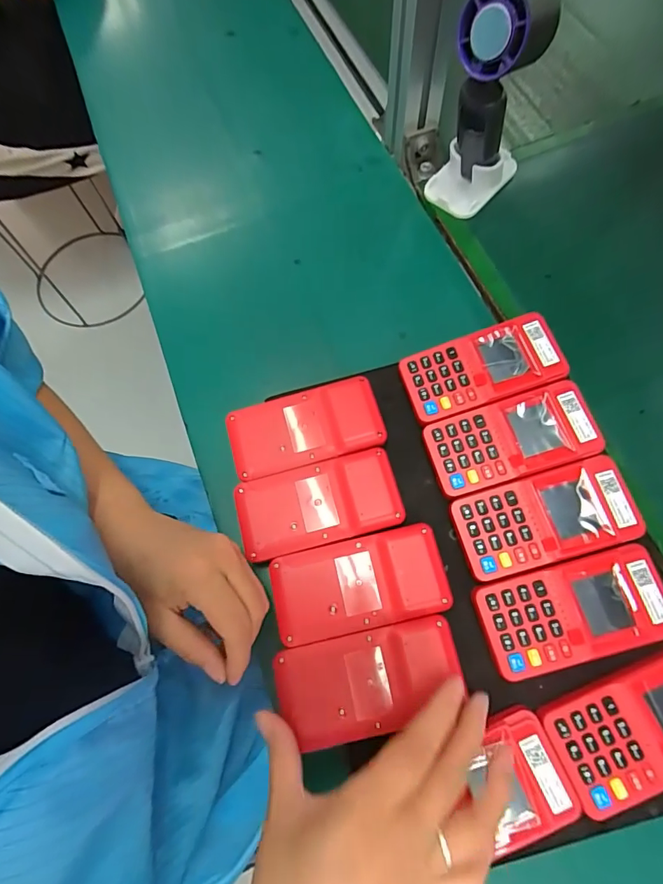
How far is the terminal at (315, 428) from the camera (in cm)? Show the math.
Opposite edges: (231, 448), (378, 407)
Real span ≈ 12.3 cm
Apparent span = √((378 − 231)² + (448 − 407)²) = 153 px
Focal length ≈ 450 px
Depth = focal length × real span ÷ apparent span = 450 × 12.3 ÷ 153 = 36.2 cm
